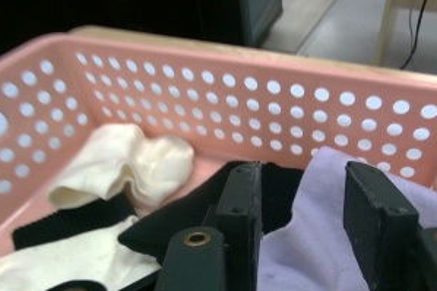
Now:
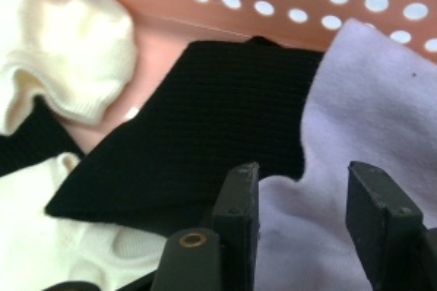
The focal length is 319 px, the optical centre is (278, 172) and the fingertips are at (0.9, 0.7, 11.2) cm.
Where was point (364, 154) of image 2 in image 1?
[335, 224]
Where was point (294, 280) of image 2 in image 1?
out of view
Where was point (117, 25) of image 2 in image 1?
[184, 152]
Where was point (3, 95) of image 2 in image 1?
[111, 177]
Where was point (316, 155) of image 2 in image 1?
[301, 220]
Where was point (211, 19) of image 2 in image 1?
[242, 153]
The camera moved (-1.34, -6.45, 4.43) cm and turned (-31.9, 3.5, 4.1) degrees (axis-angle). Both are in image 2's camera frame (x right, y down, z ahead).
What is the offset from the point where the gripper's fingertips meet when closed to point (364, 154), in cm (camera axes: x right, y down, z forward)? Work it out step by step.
Match in image 1: (335, 224)
Lens distortion: small
With the camera's turn undone = (335, 224) rotated by (31.9, -3.5, -4.1) degrees = (315, 35)
Parallax in y = 35 - 154 = -119 px
Pixels from centre = 35 - 172 = -137 px
Depth = (focal length × move down - pixels from centre × move ahead) / parallax = (319 × (-6.45) - (-137) × 4.43) / (-119) = (-2057.55 - (-606.91)) / (-119) = -1450.64 / (-119) = 12.2 cm
Right of the camera = (x - centre x) × depth / focal length = (364 - 278) × 12.2 / 319 = 3.3 cm
Down from the camera = (y - centre y) × depth / focal length = (154 - 172) × 12.2 / 319 = -0.7 cm
Offset = (right, down, depth) - fingertips = (3.3, -0.7, 12.2) - (0.9, 0.7, 11.2) = (2.4, -1.4, 1.0) cm
Between the fingers? maybe
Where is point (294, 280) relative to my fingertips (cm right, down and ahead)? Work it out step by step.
Match in image 1: out of view, so can't triangulate
Depth by eye ≈ 12.0 cm
Right of the camera = (x - centre x) × depth / focal length = (294 - 278) × 12.0 / 319 = 0.6 cm
Down from the camera = (y - centre y) × depth / focal length = (280 - 172) × 12.0 / 319 = 4.1 cm
Offset = (right, down, depth) - fingertips = (0.6, 4.1, 12.0) - (0.9, 0.7, 11.2) = (-0.3, 3.4, 0.8) cm
Between the fingers? no
